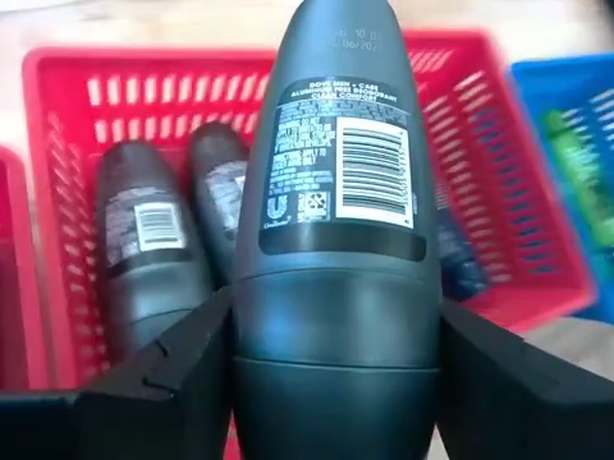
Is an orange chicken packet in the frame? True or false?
false

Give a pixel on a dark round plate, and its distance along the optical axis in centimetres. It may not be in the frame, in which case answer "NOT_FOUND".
NOT_FOUND

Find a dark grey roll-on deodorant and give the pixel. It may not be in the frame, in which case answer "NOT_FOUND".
338,192

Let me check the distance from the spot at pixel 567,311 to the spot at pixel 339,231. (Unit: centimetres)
18.9

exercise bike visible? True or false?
false

